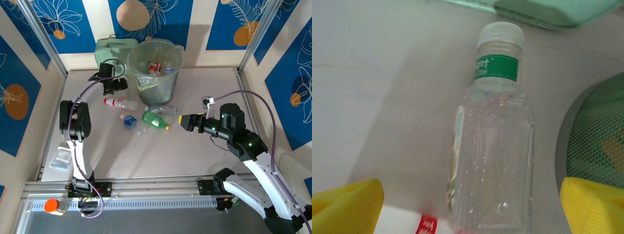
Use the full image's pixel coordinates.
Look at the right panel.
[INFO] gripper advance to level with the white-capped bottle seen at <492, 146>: 4 centimeters
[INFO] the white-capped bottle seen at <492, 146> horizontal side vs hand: right
